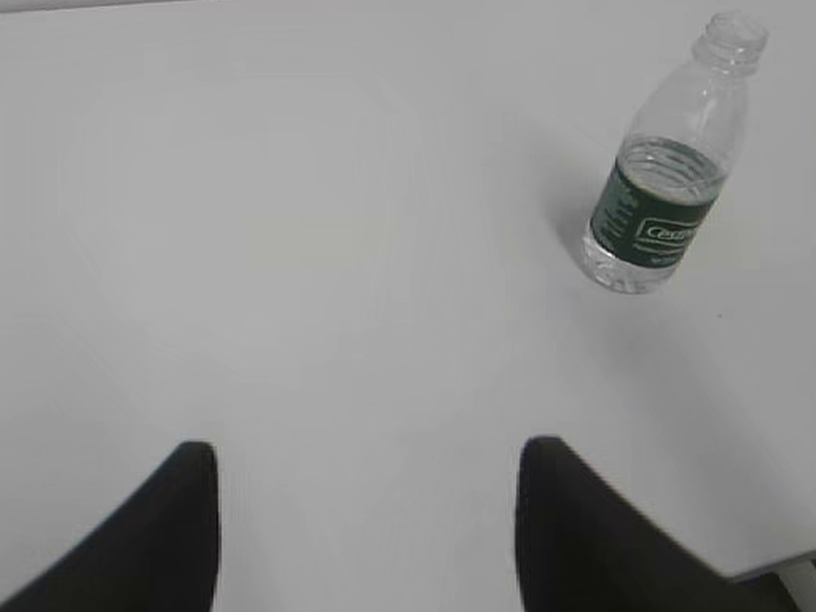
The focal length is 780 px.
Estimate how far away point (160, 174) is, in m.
0.525
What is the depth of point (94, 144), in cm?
54.3
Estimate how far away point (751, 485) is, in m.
0.393
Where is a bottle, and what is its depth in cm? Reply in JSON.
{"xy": [682, 141], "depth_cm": 40.4}
